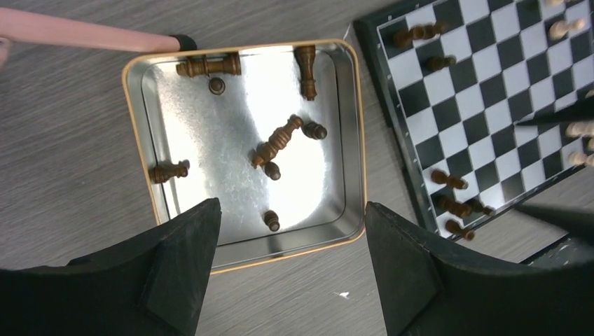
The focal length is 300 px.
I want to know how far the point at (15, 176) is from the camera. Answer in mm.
260
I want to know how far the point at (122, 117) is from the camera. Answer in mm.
269
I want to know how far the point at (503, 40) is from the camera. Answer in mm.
328
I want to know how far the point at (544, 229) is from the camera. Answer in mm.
426
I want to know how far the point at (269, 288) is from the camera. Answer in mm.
342
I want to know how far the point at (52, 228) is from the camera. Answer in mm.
275
